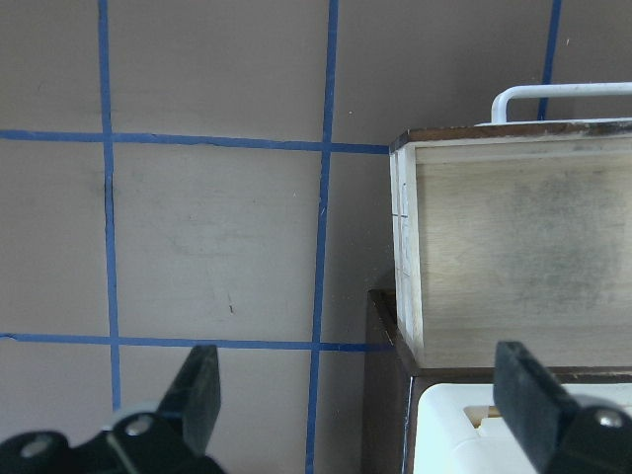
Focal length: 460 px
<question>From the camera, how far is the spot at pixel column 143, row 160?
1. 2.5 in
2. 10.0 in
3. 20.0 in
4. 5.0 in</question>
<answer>3</answer>
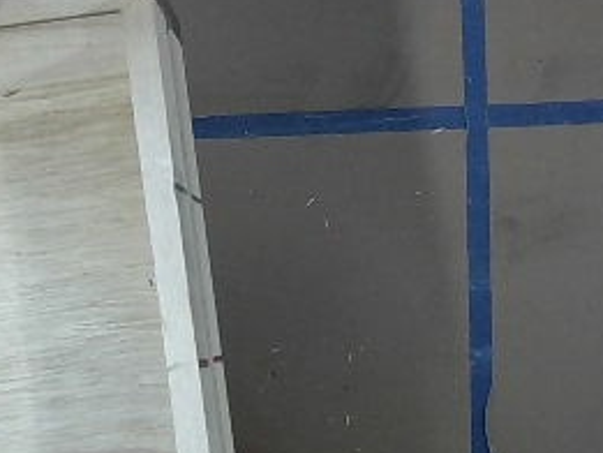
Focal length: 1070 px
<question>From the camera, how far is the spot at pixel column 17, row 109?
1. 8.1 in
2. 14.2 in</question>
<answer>2</answer>
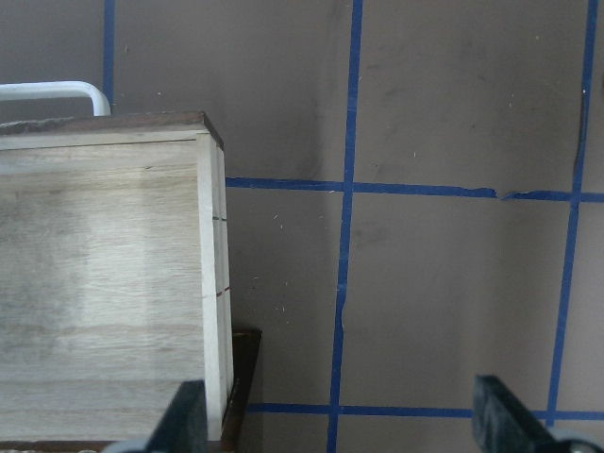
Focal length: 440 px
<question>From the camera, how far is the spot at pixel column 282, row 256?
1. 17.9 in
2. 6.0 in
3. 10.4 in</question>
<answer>1</answer>
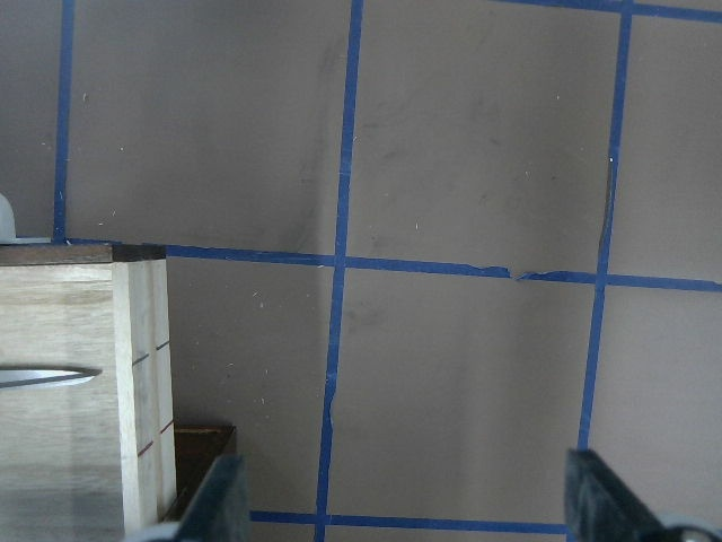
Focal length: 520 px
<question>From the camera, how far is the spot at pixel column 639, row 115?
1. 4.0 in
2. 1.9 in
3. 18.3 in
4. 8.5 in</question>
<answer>3</answer>
